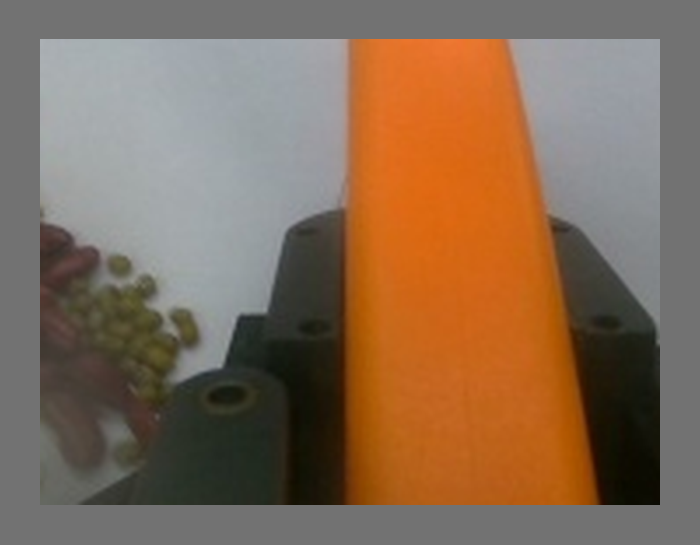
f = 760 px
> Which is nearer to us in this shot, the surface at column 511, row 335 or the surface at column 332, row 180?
the surface at column 511, row 335
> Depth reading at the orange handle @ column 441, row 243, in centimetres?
8.3 cm
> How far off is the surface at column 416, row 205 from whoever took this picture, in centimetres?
8.6 cm
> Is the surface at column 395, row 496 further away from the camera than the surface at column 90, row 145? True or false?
false
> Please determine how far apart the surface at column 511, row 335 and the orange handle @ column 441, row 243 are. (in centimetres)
1.3 cm
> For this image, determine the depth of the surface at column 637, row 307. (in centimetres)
8.3 cm
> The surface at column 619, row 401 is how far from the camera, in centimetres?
8.0 cm
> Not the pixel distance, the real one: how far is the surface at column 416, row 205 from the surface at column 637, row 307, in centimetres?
2.7 cm
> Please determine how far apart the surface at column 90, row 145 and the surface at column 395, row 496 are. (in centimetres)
15.0 cm
